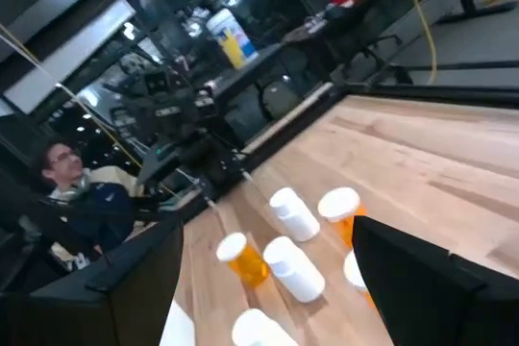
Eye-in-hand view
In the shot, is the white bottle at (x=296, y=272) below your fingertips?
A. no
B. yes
B. yes

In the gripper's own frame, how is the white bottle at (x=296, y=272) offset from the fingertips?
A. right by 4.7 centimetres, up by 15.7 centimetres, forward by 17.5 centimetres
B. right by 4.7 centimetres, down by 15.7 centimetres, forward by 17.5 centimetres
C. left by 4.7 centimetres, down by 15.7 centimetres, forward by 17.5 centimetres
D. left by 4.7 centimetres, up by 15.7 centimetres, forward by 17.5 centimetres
B. right by 4.7 centimetres, down by 15.7 centimetres, forward by 17.5 centimetres

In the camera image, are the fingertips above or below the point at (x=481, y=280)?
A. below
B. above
B. above

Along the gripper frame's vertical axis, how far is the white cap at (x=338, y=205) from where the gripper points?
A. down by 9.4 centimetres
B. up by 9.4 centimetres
A. down by 9.4 centimetres

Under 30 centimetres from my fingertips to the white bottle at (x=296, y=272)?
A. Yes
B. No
A. Yes

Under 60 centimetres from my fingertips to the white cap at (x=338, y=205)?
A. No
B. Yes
B. Yes

